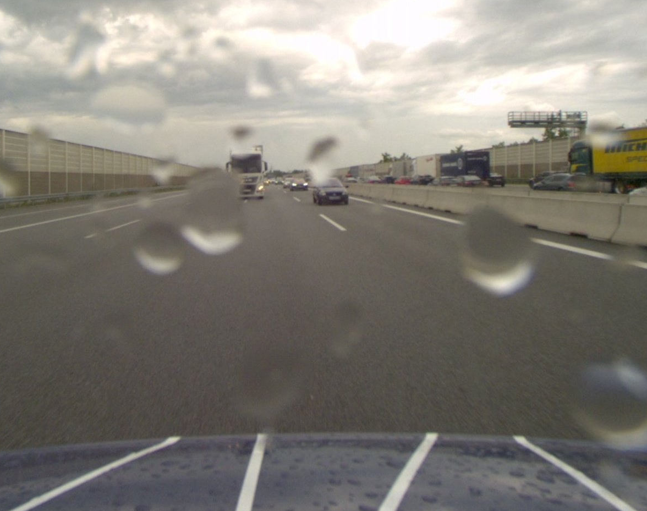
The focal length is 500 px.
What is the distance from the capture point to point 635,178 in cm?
3175

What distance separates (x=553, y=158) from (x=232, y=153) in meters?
48.1

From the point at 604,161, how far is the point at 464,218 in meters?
20.2

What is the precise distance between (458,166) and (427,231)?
143 ft

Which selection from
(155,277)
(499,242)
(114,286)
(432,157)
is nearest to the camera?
(114,286)

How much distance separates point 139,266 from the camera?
957 cm

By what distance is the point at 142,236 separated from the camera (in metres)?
14.5

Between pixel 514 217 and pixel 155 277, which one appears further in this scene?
pixel 514 217

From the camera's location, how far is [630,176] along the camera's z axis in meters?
31.0

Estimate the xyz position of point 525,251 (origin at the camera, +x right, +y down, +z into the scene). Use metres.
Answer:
(3.92, -0.16, 10.65)

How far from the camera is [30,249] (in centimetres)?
1208

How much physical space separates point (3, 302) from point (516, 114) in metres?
58.1

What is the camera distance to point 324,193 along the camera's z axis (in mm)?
29272

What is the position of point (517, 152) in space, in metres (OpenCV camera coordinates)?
(28.29, -15.76, 77.30)

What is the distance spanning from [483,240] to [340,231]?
4.09 metres

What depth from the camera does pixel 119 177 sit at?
204 ft

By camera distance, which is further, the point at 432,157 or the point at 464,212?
the point at 432,157

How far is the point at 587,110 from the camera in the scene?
57157 millimetres

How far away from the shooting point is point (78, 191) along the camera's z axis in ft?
157

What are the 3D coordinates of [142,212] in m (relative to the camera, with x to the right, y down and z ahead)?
(-9.42, -2.23, 24.76)

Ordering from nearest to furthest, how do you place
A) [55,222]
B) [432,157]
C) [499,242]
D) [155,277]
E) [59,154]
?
[155,277] < [499,242] < [55,222] < [59,154] < [432,157]

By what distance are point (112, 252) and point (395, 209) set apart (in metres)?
14.0

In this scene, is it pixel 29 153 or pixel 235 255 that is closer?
pixel 235 255
